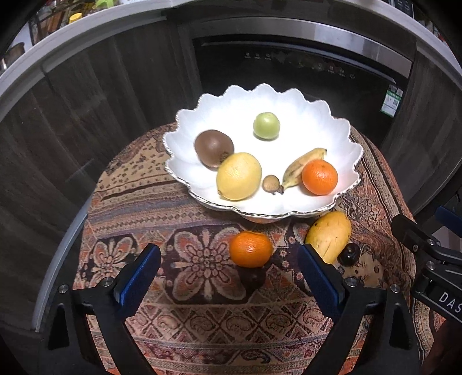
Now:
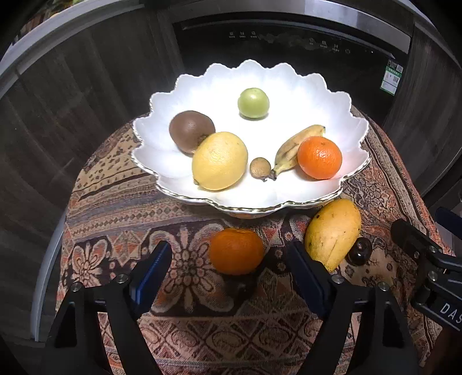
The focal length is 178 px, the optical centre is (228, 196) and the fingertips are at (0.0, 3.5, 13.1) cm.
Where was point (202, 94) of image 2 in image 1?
[222, 113]
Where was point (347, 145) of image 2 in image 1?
[343, 168]
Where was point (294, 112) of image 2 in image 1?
[301, 134]
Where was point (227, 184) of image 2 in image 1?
[245, 195]
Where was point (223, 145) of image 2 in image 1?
[244, 164]
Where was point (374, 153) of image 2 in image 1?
[369, 173]
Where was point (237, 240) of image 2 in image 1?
[252, 240]
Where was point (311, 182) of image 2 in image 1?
[311, 197]
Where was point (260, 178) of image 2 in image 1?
[270, 191]
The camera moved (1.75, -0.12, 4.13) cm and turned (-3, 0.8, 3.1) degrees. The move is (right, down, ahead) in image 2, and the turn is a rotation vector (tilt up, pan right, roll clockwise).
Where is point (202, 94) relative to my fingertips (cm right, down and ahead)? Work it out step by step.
Same point in image 1: (222, 113)
Lens distortion: too large to triangulate
Depth ≈ 25.4 cm
Right of the camera ≈ -4.2 cm
Down from the camera ≈ -16.5 cm
Offset = (right, down, depth) - fingertips = (-4.2, -16.5, 25.4) - (0.0, 3.5, 13.1) = (-4.2, -20.0, 12.3) cm
Between the fingers? no
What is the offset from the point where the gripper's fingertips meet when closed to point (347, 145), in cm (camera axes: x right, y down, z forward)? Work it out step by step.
Same point in image 1: (343, 168)
Lens distortion: too large to triangulate
Depth ≈ 16.5 cm
Right of the camera ≈ 13.6 cm
Down from the camera ≈ -5.8 cm
Offset = (right, down, depth) - fingertips = (13.6, -5.8, 16.5) - (0.0, 3.5, 13.1) = (13.6, -9.3, 3.4) cm
Between the fingers? no
